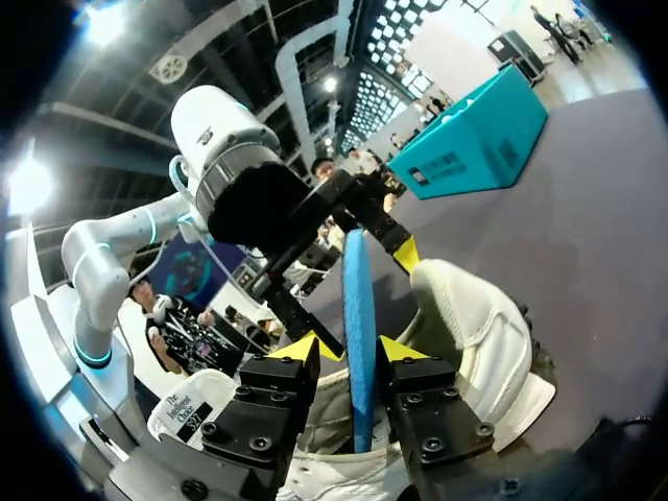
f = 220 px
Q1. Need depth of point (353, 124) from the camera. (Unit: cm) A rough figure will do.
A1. 692

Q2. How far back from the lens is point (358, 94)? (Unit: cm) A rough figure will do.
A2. 618

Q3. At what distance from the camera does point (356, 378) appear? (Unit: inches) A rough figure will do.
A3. 3

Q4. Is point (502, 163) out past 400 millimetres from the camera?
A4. Nope

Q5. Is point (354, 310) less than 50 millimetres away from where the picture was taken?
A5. Nope

